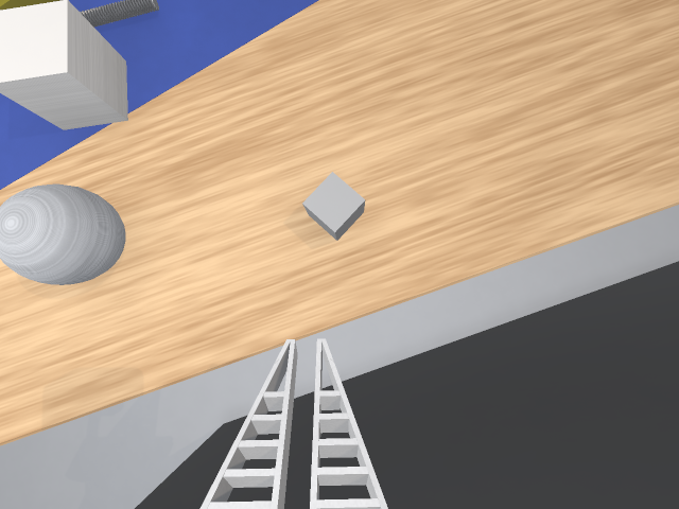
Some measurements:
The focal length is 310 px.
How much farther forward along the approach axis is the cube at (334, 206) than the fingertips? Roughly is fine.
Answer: It's 11 centimetres.
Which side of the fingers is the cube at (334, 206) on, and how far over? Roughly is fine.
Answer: Maybe 1 centimetre to the right.
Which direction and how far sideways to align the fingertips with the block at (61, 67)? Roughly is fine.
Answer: Looks like 17 centimetres to the left.
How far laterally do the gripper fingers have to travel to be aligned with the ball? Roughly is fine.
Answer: Close to 15 centimetres to the left.
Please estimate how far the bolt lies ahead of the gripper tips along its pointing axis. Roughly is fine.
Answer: Close to 26 centimetres.
